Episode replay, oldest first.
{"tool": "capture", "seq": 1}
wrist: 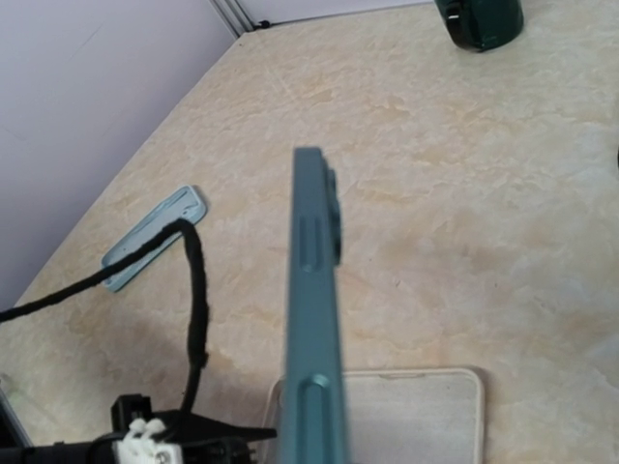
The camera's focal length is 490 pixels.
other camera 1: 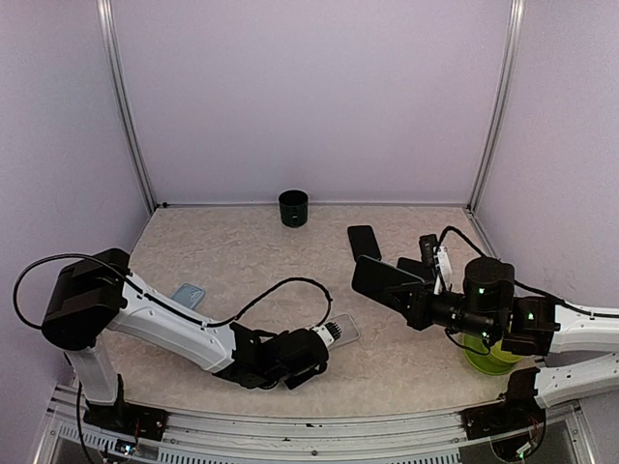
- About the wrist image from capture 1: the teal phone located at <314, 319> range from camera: 2.9 inches
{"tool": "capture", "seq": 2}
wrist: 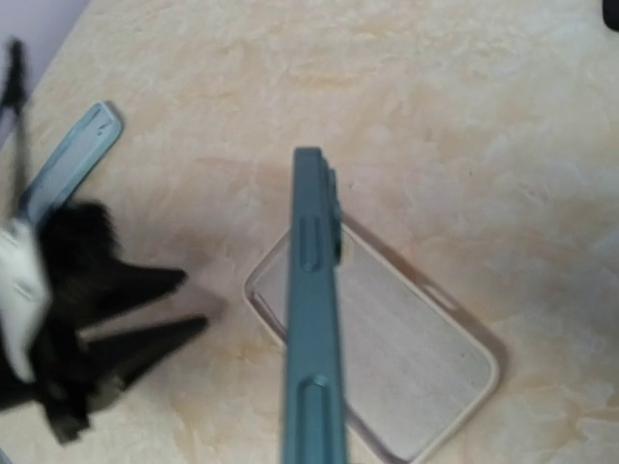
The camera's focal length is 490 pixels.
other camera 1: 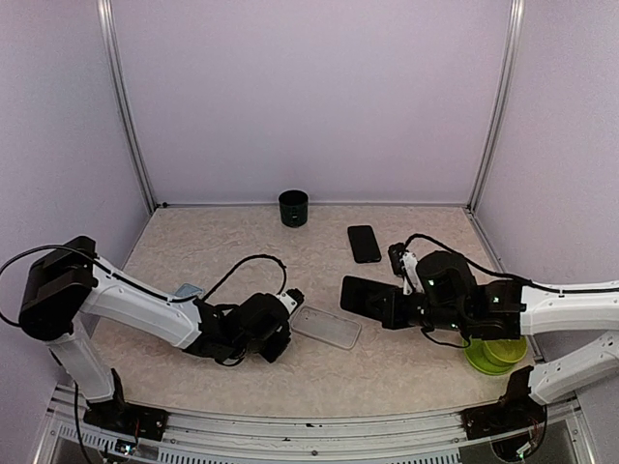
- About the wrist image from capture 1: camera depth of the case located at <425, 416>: 11.5 inches
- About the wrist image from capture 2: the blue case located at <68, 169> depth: 18.9 inches
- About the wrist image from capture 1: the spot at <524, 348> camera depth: 11.3 inches
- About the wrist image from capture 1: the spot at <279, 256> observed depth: 17.7 inches
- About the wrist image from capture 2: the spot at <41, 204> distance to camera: 18.9 inches
